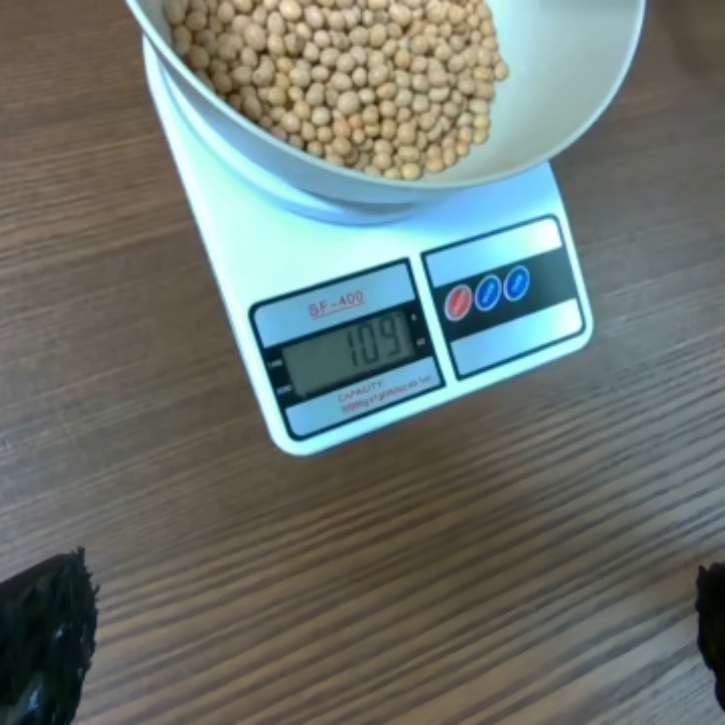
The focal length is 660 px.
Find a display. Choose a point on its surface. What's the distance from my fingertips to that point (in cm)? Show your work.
Where the fingertips would meet: at (407, 595), depth: about 9.5 cm
Display: at (359, 349), depth: about 26.2 cm
Ahead = object depth - fingertip depth = 26.2 - 9.5 = 16.7 cm
Right of the fingertips: about -2.1 cm
Down from the fingertips: about -4.0 cm
Total distance = sqrt(ahead^2 + right^2 + down^2) = sqrt(16.7^2 + (-2.1)^2 + (-4.0)^2) = 17.3 cm
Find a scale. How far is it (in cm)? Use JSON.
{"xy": [407, 303], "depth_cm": 26.5}
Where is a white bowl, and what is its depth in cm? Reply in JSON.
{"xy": [568, 39], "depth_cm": 23.4}
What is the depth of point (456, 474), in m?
0.285
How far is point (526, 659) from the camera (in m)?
0.288
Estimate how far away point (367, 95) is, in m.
0.234
